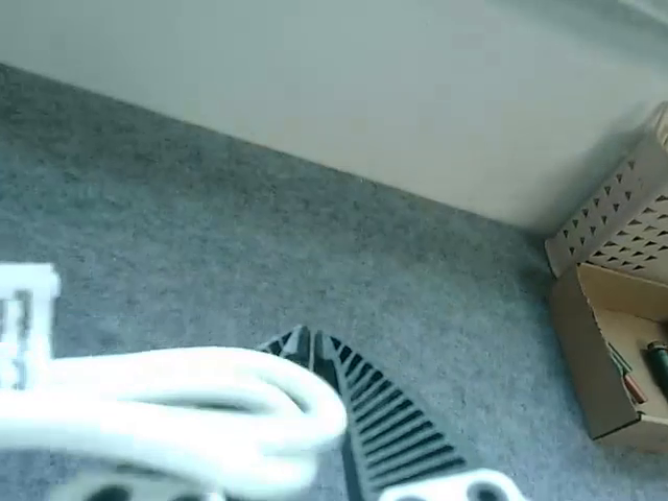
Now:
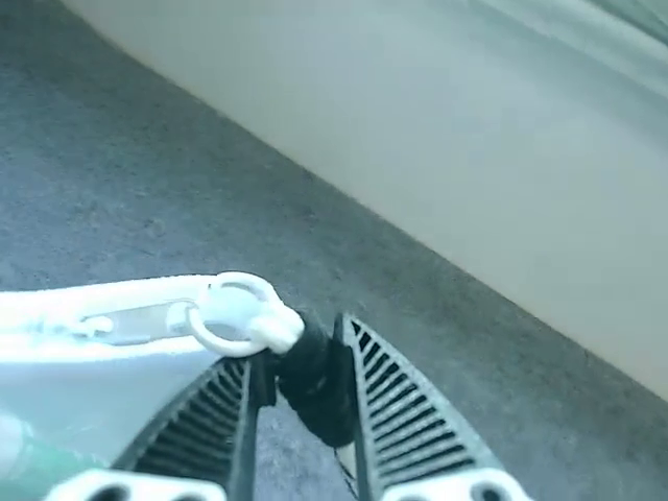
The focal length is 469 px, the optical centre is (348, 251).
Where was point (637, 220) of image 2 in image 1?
[422, 87]
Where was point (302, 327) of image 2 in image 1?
moved
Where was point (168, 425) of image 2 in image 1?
on the gripper
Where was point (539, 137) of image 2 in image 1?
[312, 16]
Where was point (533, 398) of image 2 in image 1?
[362, 272]
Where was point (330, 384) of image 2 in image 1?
moved
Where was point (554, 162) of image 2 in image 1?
[335, 41]
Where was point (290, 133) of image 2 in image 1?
[41, 59]
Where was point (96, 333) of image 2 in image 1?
out of view
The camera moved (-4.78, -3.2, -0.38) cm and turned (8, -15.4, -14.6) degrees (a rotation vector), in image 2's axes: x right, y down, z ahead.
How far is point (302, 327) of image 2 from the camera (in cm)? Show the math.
Same point in image 1: it moved, so can't triangulate
Depth by eye ≈ 12.0 cm
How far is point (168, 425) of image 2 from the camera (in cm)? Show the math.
Same point in image 1: it moves with the camera, so can't triangulate
Depth by eye ≈ 8.9 cm
